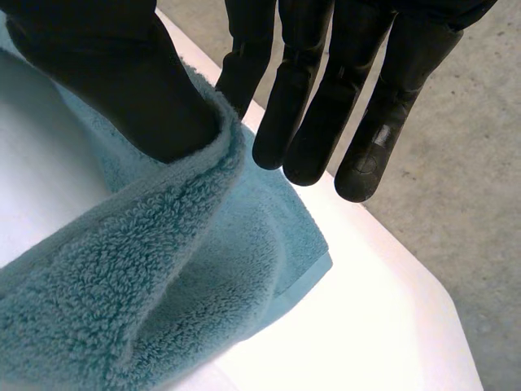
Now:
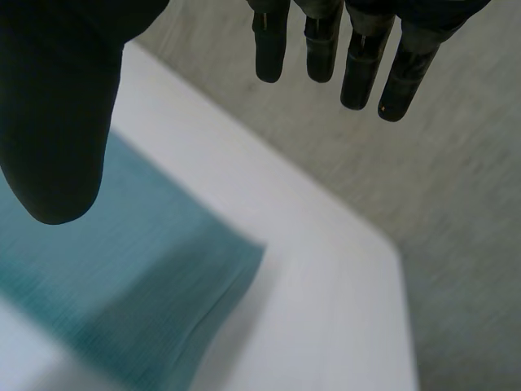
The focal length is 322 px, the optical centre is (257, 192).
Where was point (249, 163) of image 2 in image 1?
[320, 191]
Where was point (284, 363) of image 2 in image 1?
out of view
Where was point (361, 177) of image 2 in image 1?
[422, 217]
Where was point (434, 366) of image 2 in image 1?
out of view
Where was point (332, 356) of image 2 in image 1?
out of view
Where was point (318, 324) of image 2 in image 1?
[413, 368]
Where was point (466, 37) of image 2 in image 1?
out of view
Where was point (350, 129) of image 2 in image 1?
[417, 170]
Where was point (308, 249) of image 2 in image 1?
[386, 287]
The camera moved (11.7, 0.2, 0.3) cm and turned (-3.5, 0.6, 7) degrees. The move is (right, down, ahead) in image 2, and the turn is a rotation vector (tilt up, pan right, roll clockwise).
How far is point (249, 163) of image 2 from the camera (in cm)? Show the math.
Match in image 1: (320, 191)
Lens distortion: small
Corrected for the turn = (320, 191) rotated by (3.5, -0.6, -7) degrees = (315, 164)
Parallax in x = 315 − 249 = 66 px
Pixels from centre = 315 − 257 = 58 px
Depth = (focal length × move right − pixels from centre × move ahead) / parallax = (322 × 11.7 − 58 × 0.3) / 66 = (3767.4 − 17.4) / 66 = 3750 / 66 = 56.8 cm
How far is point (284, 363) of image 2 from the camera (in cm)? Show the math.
Match in image 1: out of view, so can't triangulate
Depth by eye ≈ 28.6 cm
